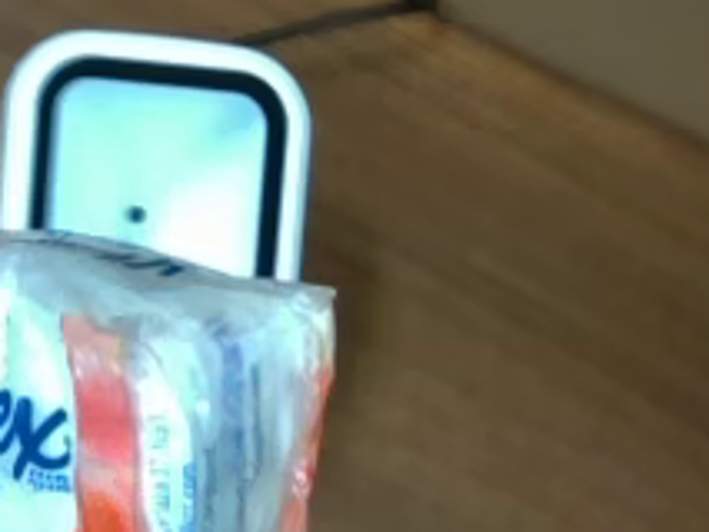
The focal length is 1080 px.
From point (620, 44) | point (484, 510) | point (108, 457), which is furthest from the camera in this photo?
point (620, 44)

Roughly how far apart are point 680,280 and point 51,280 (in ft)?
1.252

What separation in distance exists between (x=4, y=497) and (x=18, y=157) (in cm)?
21.5

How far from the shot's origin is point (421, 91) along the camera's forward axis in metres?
0.438

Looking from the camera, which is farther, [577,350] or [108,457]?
[577,350]

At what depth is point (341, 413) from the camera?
0.388 m

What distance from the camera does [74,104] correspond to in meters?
0.302

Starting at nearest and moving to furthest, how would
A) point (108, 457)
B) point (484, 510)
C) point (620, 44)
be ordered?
point (108, 457), point (484, 510), point (620, 44)

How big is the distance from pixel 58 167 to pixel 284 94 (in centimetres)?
7.0

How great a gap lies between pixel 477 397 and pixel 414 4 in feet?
0.516

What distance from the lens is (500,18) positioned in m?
0.441

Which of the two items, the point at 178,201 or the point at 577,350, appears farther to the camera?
the point at 577,350

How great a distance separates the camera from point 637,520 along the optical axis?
41.3 cm

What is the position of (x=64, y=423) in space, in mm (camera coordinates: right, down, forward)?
(-26, 14, 92)

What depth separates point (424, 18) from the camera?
0.448 m

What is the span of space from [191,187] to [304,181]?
0.034 meters

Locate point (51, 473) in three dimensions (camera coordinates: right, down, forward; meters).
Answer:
(-0.027, 0.019, 0.093)

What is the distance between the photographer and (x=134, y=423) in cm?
8.6

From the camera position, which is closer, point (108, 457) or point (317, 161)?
point (108, 457)

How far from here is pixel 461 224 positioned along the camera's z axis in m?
0.426

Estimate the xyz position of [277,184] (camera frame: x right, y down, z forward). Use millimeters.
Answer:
(-24, -24, 320)

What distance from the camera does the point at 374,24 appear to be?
440 millimetres

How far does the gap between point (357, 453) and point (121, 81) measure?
0.521 feet
